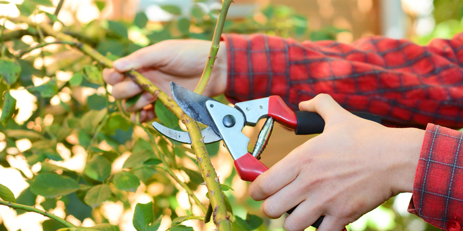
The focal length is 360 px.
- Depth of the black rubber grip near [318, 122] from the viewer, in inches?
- From the lens, the black rubber grip near [318, 122] is about 12.5 inches away.
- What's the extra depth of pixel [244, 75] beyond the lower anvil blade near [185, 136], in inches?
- Depth-wise, pixel [244, 75] exceeds the lower anvil blade near [185, 136] by 6.3 inches.
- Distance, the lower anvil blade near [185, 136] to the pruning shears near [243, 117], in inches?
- The real-world distance between the lower anvil blade near [185, 136] and the pruning shears near [243, 117] is approximately 2.2 inches.
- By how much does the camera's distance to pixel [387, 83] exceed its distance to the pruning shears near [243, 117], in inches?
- Compared with the pruning shears near [243, 117], pixel [387, 83] is farther from the lens by 5.3 inches.
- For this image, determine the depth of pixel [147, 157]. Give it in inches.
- Pixel [147, 157] appears at a camera distance of 12.5 inches.
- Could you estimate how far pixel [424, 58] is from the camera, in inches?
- The camera is separated from pixel [424, 58] by 19.2 inches.
